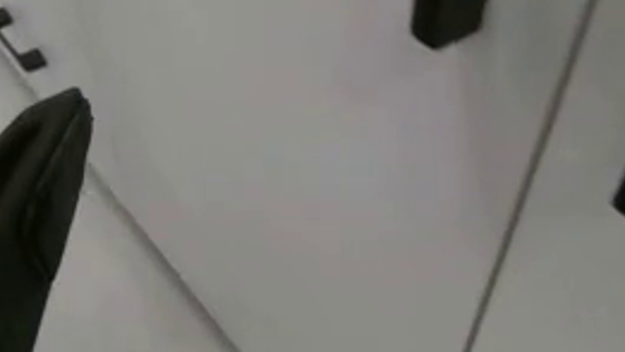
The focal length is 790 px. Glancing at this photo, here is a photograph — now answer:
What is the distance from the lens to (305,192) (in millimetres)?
387

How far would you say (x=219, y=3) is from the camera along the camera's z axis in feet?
1.197

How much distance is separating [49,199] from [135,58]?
43.8 centimetres

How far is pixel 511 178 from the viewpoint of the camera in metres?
0.245

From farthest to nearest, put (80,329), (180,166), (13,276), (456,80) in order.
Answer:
(80,329)
(180,166)
(456,80)
(13,276)

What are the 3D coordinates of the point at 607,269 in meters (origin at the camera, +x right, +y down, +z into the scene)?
(0.087, 0.028, 0.231)

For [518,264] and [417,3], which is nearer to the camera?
[417,3]

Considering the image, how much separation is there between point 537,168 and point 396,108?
2.46 inches

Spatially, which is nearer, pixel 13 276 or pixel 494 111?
pixel 13 276

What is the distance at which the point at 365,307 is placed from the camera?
15.59 inches

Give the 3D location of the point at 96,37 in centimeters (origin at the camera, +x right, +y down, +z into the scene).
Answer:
(-16.2, -10.4, 58.4)

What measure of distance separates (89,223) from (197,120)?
47.4cm

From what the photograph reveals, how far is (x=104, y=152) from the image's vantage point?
76.8 cm

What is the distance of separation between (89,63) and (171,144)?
0.139m

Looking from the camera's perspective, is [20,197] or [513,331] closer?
[20,197]

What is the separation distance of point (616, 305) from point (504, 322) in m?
0.062

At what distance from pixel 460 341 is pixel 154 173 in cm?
37.1

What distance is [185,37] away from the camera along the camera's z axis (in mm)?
424

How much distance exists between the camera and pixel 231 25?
1.193 feet

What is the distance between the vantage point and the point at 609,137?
20.4 cm

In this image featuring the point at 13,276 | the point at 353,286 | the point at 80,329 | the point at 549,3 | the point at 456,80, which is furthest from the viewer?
the point at 80,329

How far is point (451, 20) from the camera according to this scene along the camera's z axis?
214mm

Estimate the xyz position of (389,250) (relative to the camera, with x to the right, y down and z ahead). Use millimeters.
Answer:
(32, 32, 340)
